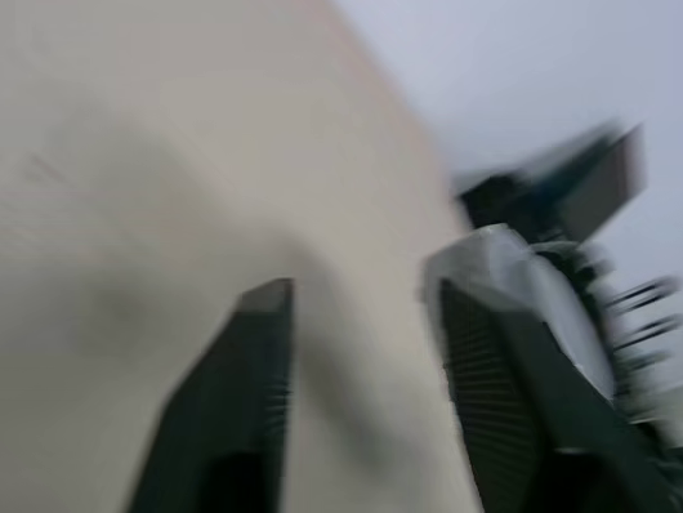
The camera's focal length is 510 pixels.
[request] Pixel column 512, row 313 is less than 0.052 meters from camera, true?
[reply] no
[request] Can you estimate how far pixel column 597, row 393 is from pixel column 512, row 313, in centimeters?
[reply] about 1.7 centimeters
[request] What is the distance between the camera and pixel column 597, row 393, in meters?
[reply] about 0.069 meters
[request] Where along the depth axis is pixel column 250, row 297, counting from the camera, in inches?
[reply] about 3.5 inches
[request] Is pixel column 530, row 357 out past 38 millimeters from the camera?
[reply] yes
